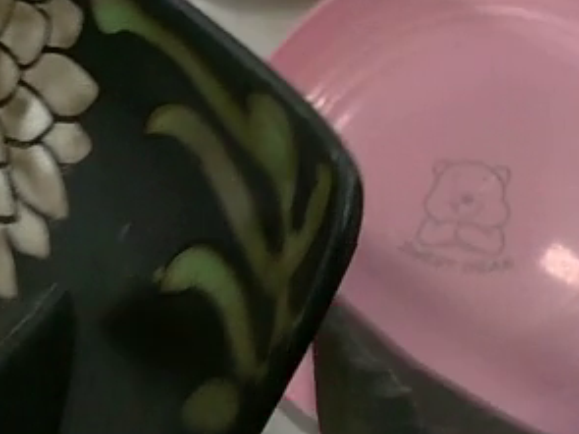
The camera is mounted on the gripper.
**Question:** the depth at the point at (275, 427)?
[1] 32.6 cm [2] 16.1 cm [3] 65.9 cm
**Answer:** [1] 32.6 cm

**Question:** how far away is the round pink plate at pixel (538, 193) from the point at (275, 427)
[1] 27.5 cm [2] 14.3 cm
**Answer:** [2] 14.3 cm

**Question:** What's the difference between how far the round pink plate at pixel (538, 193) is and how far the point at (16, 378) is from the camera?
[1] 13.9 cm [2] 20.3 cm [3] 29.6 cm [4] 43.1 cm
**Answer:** [2] 20.3 cm

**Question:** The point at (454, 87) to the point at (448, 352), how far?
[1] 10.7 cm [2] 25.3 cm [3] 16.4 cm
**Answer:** [1] 10.7 cm

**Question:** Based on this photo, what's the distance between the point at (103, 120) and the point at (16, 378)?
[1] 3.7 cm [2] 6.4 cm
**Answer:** [2] 6.4 cm

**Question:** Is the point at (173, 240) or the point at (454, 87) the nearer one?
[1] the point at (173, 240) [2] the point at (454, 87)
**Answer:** [1] the point at (173, 240)

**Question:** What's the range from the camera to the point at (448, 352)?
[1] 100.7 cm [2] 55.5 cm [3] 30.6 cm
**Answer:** [3] 30.6 cm

